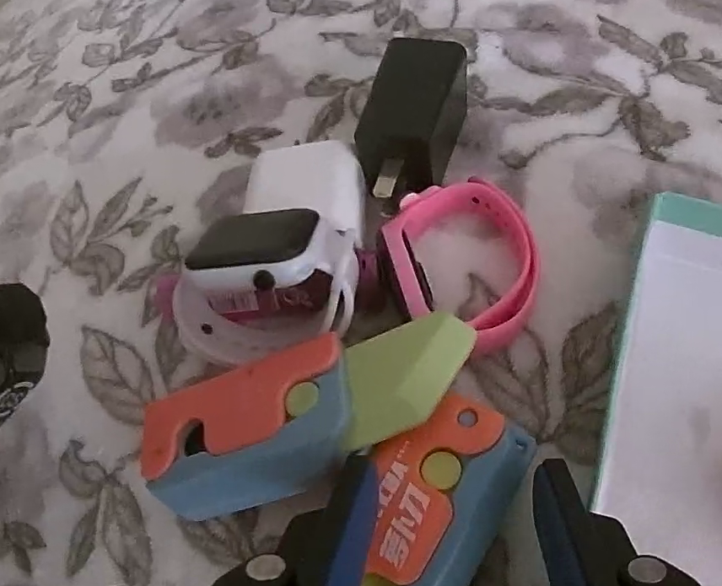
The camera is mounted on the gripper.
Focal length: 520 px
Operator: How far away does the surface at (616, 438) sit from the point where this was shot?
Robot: Approx. 0.136 metres.
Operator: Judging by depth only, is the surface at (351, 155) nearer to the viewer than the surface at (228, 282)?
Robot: No.
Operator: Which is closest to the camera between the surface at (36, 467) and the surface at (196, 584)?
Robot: The surface at (196, 584).
